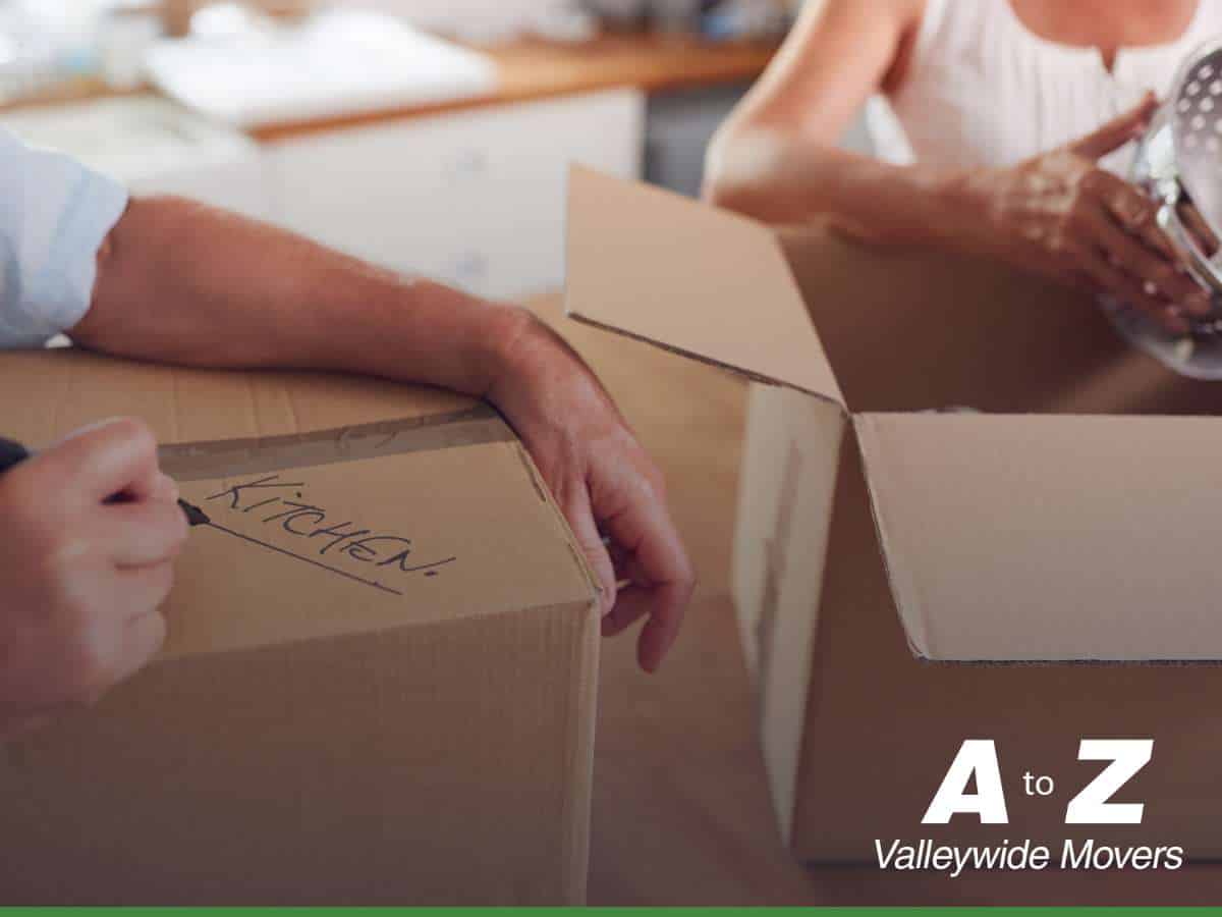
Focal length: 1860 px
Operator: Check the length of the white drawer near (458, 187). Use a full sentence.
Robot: End to end, the white drawer near (458, 187) spans about 0.61 m.
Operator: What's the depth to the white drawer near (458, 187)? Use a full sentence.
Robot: Relative to the camera, the white drawer near (458, 187) sits at a depth of 3.09 m.
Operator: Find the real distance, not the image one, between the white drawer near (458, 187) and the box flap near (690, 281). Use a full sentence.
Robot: The box flap near (690, 281) lies at a distance from the white drawer near (458, 187) of about 1.86 m.
